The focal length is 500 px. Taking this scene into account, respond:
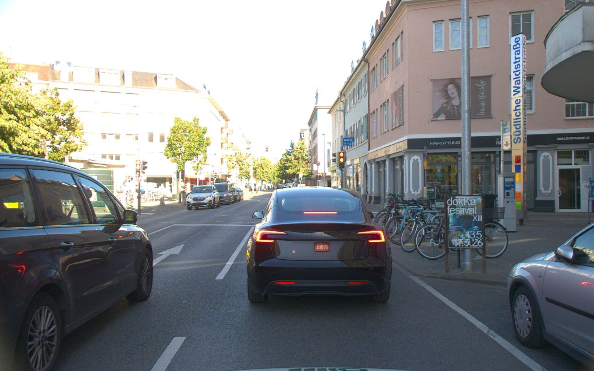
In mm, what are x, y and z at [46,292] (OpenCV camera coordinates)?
(-2021, 827, 3951)

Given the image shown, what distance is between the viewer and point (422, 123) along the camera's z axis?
27222mm

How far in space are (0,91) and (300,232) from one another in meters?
19.4

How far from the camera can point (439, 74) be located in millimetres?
26857

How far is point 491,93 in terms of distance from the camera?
26086 mm

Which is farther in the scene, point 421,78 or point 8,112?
point 421,78

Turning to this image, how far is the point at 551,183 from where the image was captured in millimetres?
25129

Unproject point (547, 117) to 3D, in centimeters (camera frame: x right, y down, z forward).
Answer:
(1240, -314, 2524)

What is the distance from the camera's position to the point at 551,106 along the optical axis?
2518 centimetres

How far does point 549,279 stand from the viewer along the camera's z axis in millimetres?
4484

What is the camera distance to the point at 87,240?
4.57 metres

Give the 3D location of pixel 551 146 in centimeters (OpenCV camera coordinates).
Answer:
(1254, -173, 2512)

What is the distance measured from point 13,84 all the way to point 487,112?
2218 centimetres

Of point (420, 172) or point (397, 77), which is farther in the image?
point (397, 77)

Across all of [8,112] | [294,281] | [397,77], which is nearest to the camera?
[294,281]

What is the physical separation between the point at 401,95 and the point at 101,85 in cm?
6282

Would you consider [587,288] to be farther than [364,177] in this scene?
No

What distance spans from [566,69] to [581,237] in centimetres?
745

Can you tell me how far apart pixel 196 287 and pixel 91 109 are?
77.7 meters

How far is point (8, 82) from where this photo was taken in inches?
787

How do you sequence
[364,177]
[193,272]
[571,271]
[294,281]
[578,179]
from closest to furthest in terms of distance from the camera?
[571,271]
[294,281]
[193,272]
[578,179]
[364,177]

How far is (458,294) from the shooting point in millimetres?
6938

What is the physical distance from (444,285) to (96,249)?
5.05m
